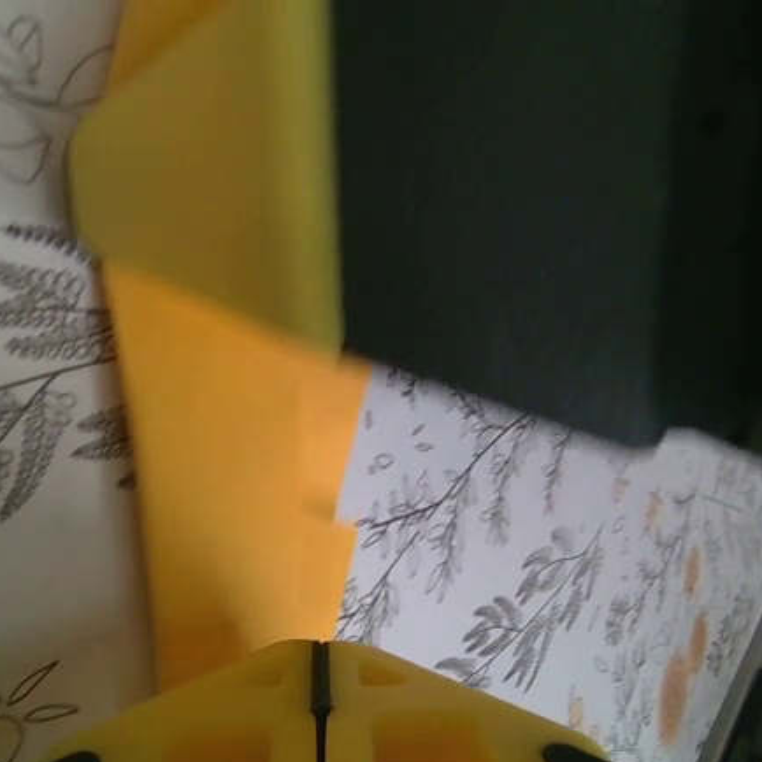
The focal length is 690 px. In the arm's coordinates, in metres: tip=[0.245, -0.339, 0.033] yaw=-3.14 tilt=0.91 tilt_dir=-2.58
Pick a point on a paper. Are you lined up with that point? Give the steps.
Paper: at (232, 474)
Going straight down, the gripper lands at: (238, 645)
Offset right in the picture ≈ -0.002 m
Offset up in the picture ≈ 0.027 m
Picture right, in the arm's axes = (cos(yaw), sin(yaw)) = (cos(-3.14), sin(-3.14)) = (-1.000, -0.002)
Picture up, in the arm's axes = (-sin(yaw), cos(yaw)) = (0.002, -1.000)
Move = offset right × picture right + offset up × picture up = -0.002 × (-1.000, -0.002) + 0.027 × (0.002, -1.000) = (0.002, -0.027) m
New position = tip + move = (0.245, -0.339) + (0.002, -0.027) = (0.247, -0.366) m
Distance to move = √(0.002² + (-0.027)²) = 0.027 m
Lined up (within 0.02 m)? 0.027 ≥ 0.02, so no
